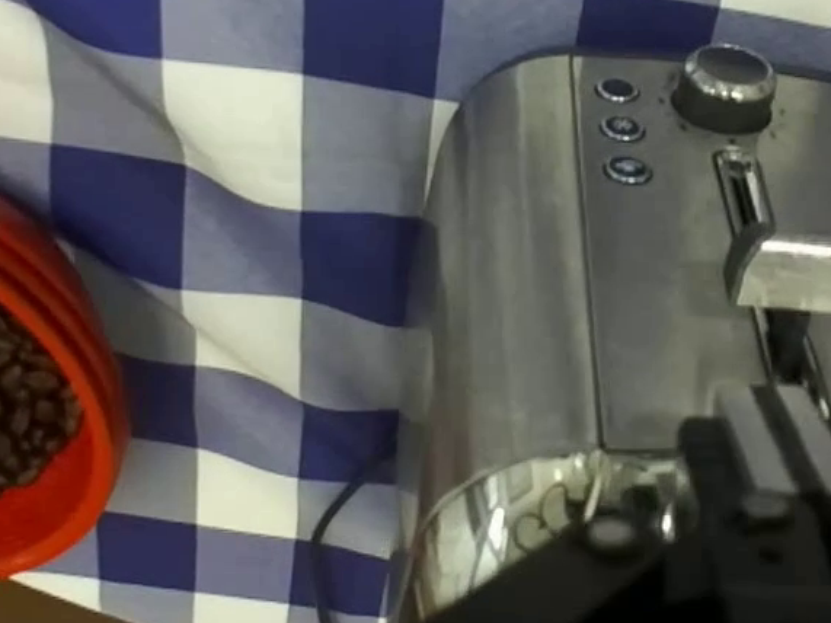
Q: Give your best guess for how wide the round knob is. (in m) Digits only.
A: 0.025
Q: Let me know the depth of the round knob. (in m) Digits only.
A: 0.276
